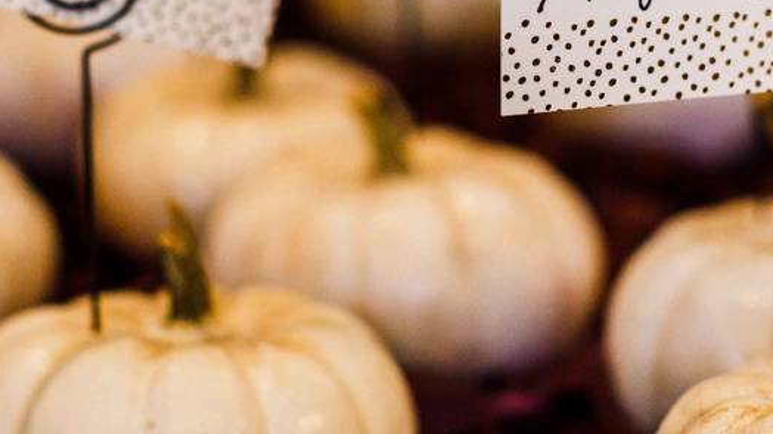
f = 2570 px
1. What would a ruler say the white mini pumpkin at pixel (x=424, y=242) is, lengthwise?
It measures roughly 0.081 m.
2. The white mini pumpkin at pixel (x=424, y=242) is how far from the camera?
The camera is 0.530 m from the white mini pumpkin at pixel (x=424, y=242).
